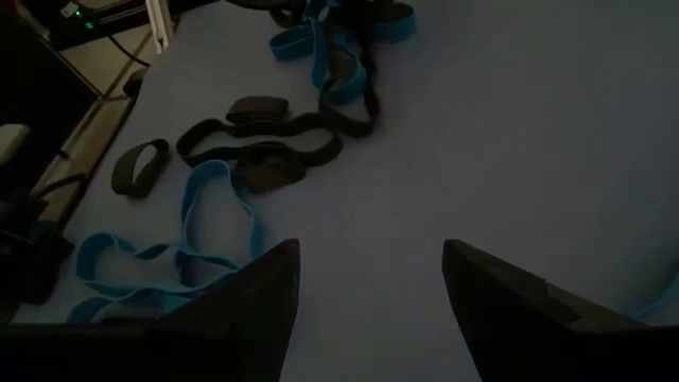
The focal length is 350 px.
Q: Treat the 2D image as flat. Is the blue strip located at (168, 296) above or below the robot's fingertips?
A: Below.
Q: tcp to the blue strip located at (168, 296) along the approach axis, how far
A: Around 6.9 centimetres.
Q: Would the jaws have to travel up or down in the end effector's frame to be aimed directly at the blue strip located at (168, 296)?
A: Down.
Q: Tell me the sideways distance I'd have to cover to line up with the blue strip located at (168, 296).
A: 11.1 centimetres to the left.
